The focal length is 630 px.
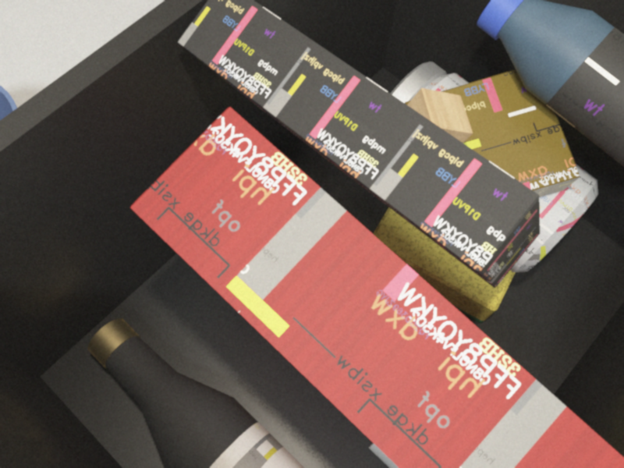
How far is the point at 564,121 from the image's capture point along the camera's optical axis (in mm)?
449

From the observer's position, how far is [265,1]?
1.141 ft

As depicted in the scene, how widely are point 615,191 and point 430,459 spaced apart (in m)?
0.311

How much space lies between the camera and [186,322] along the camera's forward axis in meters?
0.464

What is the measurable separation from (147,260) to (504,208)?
289mm

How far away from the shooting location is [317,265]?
25.0 centimetres

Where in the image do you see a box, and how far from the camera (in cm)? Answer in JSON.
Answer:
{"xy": [370, 136], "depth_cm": 25.8}

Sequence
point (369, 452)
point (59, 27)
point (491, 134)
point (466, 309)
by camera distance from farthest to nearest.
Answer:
point (59, 27), point (466, 309), point (369, 452), point (491, 134)

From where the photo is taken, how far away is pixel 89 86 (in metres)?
0.284

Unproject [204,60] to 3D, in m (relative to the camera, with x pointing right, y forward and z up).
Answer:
(-0.050, 0.292, 0.080)

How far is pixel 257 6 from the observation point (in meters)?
0.286

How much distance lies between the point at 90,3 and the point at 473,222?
48.1cm

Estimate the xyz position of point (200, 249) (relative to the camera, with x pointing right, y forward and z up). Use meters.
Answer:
(-0.045, 0.254, -0.006)

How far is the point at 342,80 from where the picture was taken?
0.874 feet

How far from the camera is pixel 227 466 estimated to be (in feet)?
1.213

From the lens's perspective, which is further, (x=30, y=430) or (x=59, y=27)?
(x=59, y=27)

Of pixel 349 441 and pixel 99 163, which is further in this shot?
pixel 349 441

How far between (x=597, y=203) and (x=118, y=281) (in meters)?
0.362
